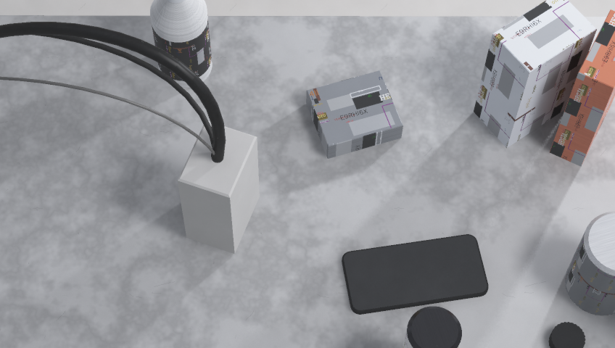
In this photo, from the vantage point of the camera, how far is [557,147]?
1.466 metres

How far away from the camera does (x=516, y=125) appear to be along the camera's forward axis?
56.84 inches

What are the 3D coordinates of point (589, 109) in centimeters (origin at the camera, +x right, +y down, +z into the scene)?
(30.2, -6.9, 137.7)

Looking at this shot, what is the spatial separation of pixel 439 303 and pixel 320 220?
0.162 metres

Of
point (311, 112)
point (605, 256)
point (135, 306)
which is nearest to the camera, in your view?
point (605, 256)

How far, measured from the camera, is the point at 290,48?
1.548 meters

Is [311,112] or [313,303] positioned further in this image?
[311,112]

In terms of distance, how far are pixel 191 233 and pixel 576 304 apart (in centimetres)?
42.3

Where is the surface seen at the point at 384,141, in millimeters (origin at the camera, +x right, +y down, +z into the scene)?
(88, -38, 1482)

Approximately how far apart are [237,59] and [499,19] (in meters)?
0.323

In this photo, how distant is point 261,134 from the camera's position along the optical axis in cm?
149.0

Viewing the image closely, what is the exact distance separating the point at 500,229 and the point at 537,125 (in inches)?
5.53

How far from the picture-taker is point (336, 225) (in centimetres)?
143.6

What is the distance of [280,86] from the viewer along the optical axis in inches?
59.90

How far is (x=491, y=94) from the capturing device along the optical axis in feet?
4.742

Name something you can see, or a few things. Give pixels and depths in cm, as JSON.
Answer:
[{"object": "phone", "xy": [414, 274], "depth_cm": 139.9}]

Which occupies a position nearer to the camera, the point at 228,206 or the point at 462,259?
the point at 228,206

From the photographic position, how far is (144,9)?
2386 mm
